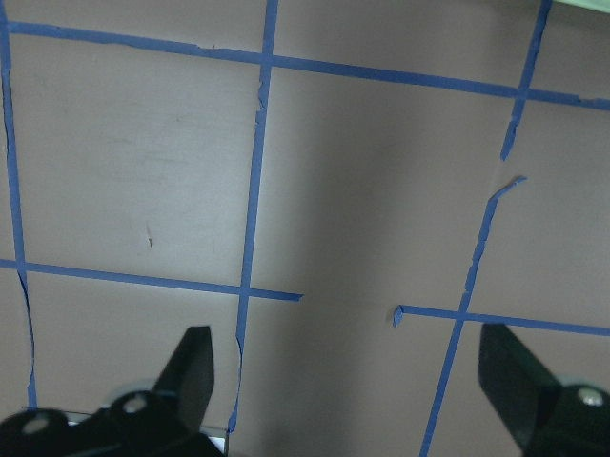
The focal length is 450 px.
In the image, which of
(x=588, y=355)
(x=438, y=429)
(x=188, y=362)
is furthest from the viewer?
(x=438, y=429)

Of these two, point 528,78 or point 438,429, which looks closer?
point 528,78

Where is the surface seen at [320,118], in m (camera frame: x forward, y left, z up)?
(0.423, -0.008, 0.103)

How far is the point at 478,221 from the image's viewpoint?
45.6 centimetres

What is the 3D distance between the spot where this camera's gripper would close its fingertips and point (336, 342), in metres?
0.36

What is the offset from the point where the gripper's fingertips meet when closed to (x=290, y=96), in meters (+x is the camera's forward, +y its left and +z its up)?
(0.257, 0.032, 0.160)

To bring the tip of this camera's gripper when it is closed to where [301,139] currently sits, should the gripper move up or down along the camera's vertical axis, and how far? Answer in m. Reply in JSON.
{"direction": "up", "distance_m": 0.123}

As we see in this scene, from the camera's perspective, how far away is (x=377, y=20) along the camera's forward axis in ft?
1.29

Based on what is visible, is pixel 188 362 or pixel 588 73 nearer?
pixel 188 362

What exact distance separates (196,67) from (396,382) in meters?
0.40

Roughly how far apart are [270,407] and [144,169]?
12.33 inches

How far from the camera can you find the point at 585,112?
1.376 ft

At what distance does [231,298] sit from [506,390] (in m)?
0.39

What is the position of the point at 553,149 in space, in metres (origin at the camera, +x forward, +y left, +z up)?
(0.432, -0.233, 0.075)

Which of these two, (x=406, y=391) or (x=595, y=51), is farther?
(x=406, y=391)

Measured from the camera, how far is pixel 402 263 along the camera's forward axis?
0.47m

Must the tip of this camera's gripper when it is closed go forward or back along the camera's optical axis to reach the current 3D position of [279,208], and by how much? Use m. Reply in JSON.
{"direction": "forward", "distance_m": 0.294}

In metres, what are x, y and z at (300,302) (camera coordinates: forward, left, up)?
(0.489, 0.013, -0.083)

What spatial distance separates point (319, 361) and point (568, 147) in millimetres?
344

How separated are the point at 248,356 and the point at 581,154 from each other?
0.41 m

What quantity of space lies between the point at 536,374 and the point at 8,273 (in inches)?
20.90

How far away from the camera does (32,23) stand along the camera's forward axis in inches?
15.53

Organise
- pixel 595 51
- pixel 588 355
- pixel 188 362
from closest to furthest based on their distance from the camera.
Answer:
pixel 188 362 → pixel 595 51 → pixel 588 355

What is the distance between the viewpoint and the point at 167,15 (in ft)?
1.29

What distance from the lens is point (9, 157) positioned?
1.423ft

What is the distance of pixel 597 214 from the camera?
45.3 cm

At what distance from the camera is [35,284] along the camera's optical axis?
1.582ft
